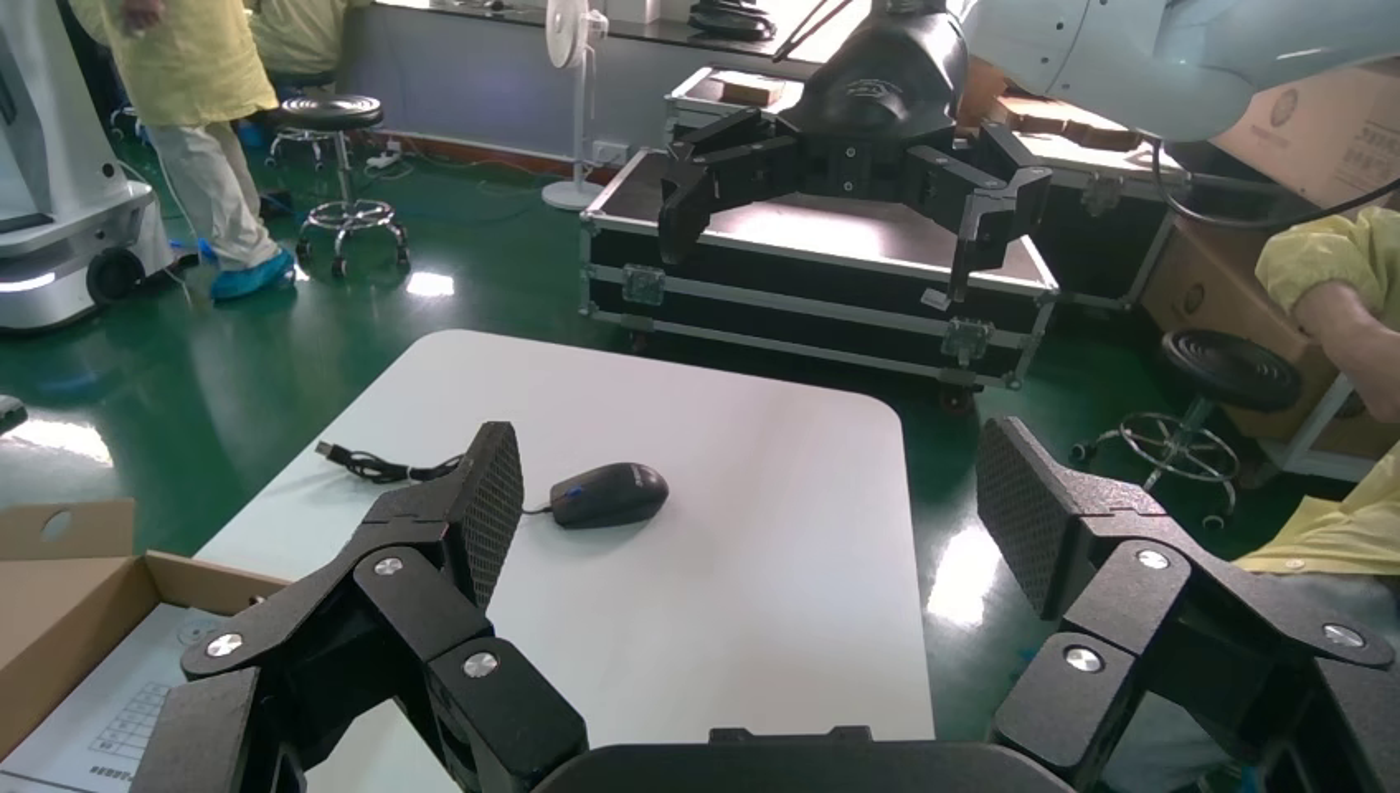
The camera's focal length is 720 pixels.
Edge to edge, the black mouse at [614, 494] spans 53 millimetres.
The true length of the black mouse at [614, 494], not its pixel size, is 109 millimetres.
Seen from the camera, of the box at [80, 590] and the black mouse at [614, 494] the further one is the black mouse.
